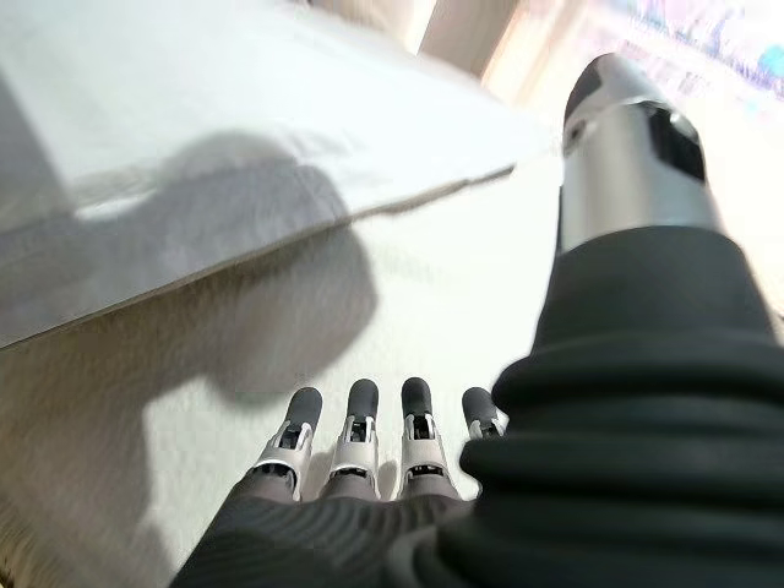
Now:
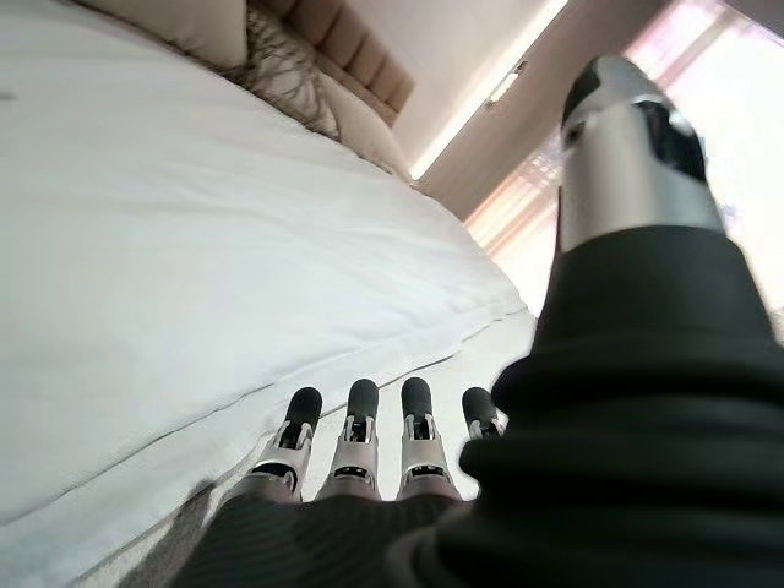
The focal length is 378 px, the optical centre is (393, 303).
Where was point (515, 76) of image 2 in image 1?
out of view
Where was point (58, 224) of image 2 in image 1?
[92, 50]
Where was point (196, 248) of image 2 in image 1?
[235, 51]
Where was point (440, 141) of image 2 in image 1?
out of view
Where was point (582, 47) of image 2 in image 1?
out of view
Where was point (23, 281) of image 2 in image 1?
[84, 95]
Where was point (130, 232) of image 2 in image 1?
[164, 45]
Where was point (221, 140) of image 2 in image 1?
out of view
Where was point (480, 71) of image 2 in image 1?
out of view
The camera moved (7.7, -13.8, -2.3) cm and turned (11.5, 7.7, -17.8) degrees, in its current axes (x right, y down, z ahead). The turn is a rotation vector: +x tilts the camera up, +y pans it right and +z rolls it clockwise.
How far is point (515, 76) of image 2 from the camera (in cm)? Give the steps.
Same point in image 1: out of view, so can't triangulate
Estimated depth ≈ 256.3 cm
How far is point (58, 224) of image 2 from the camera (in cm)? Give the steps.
Same point in image 1: (92, 50)
Lens distortion: small
Without the rotation = (92, 50) rotated by (-11.5, -7.7, 17.8) degrees = (131, 47)
Shift in y = 47 - 224 = -177 px
Pixels from centre = 47 - 303 = -256 px
Depth = (focal length * move down - pixels from centre * move ahead) / shift = (378 * (-13.8) - (-256) * (-2.3)) / (-177) = (-5216.4 - 588.8) / (-177) = -5805.2 / (-177) = 32.8 cm
